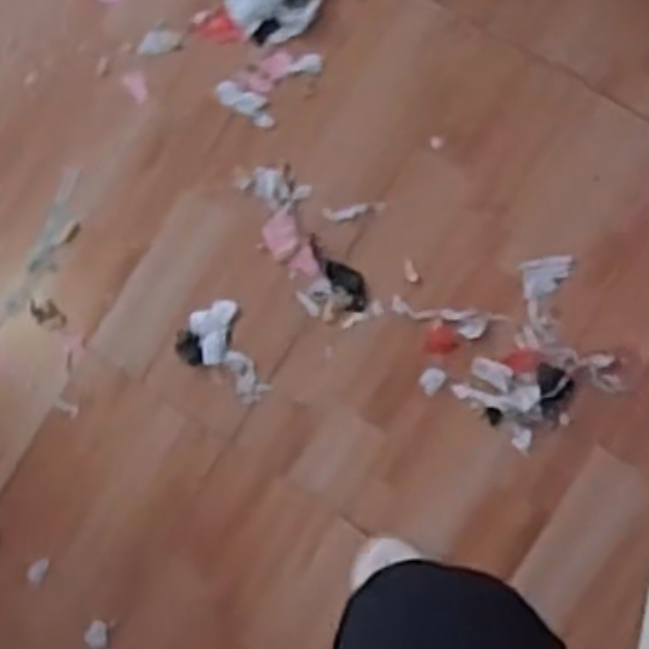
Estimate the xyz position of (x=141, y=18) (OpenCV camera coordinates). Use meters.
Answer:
(-0.230, -0.385, 1.349)

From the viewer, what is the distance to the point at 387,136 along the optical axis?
51.26 inches

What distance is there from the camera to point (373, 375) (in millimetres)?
1285

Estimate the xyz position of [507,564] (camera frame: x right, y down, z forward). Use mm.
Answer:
(213, 280, 1249)

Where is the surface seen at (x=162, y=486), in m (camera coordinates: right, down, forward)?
(-0.202, 0.202, 1.340)

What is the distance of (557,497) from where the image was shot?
1.250 m

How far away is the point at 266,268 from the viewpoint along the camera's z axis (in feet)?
4.290

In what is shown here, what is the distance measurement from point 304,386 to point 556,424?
30.2 centimetres

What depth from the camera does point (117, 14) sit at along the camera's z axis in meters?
1.358

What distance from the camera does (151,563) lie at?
1.335 metres

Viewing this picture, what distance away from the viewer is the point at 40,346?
1359 millimetres

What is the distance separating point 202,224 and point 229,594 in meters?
0.453

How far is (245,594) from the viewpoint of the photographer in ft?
4.284

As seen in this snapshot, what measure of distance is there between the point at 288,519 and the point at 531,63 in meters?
0.616

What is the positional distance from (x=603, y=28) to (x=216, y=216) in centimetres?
51.0

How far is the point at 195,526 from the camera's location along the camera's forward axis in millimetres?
1324

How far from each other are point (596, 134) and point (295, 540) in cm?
59.7

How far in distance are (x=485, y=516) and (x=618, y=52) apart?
0.564m
